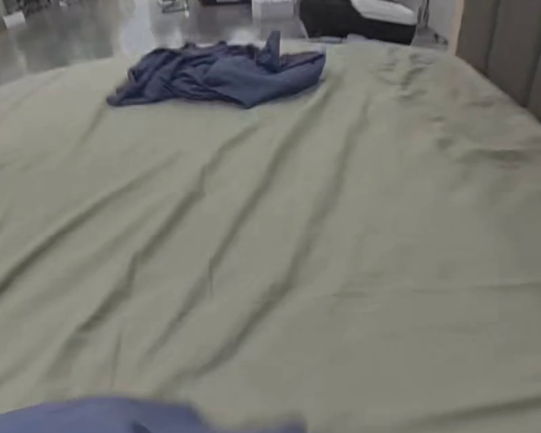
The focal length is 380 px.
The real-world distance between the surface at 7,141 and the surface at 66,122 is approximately 11 cm.
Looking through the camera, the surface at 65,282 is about 32 cm away.
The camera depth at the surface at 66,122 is 59 cm.
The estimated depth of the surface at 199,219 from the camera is 39 cm.
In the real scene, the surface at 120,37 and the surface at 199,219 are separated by 321 cm, point to point.
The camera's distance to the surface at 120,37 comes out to 295 cm.
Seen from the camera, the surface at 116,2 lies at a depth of 440 cm.
